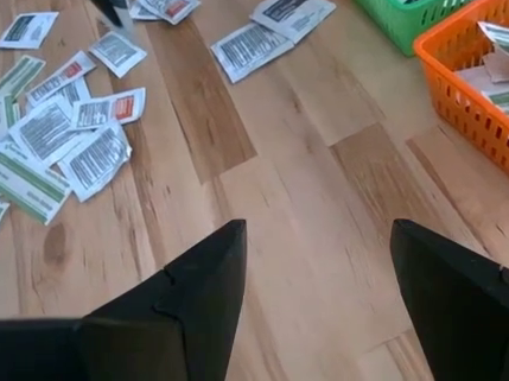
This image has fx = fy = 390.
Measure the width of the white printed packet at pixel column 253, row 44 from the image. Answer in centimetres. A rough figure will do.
5 cm
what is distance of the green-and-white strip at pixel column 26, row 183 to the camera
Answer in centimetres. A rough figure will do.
29 cm
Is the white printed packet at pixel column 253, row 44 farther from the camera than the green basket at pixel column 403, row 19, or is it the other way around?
The white printed packet
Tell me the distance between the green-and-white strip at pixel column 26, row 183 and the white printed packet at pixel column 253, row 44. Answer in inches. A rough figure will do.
8 in
